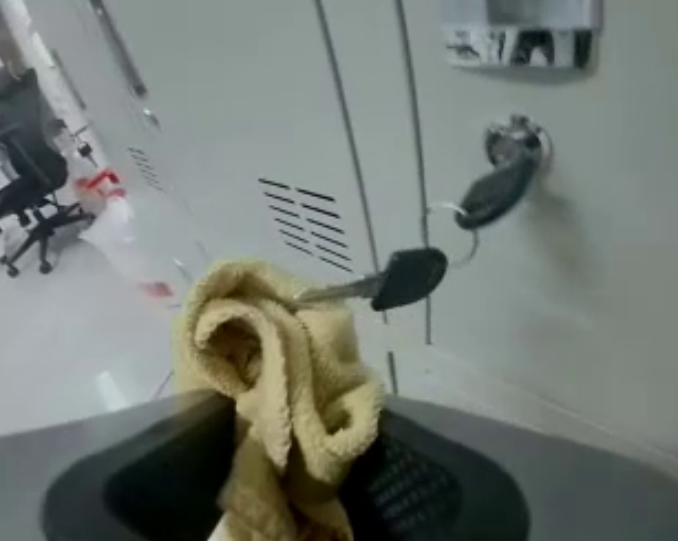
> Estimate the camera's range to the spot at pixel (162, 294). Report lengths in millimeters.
From the lens, the spot at pixel (162, 294) is about 788 mm away.
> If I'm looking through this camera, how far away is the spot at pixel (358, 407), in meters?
The spot at pixel (358, 407) sits 0.09 m from the camera.
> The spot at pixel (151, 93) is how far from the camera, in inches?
The spot at pixel (151, 93) is at a depth of 9 in.
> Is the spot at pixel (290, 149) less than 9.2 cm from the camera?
No.
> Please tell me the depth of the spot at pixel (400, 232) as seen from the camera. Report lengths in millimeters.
From the viewpoint of this photo, the spot at pixel (400, 232) is 159 mm away.
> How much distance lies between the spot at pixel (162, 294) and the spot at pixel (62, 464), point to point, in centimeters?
The actual distance between the spot at pixel (162, 294) and the spot at pixel (62, 464) is close to 84 cm.
